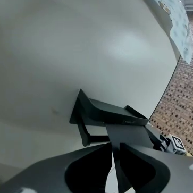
Query: What's the camera depth reading for point (51, 97)? No need to be exact. Say it as you would aloud.
Result: Seven inches.
Query: distance camera point (42, 90)
No need to be exact. Say it as you would aloud.
Result: Six inches.
Query: closer one? the holder at (106, 115) / point (176, 61)
Result: The holder at (106, 115).
Query: Need depth of point (153, 130) from the camera. No need to be exact. Say it as you would aloud.
Result: Seven inches.
Query: Taking depth into account, what's the distance between the holder at (106, 115) and point (51, 97)? No need to be exact. Say it as you would aloud.
Result: Five inches.
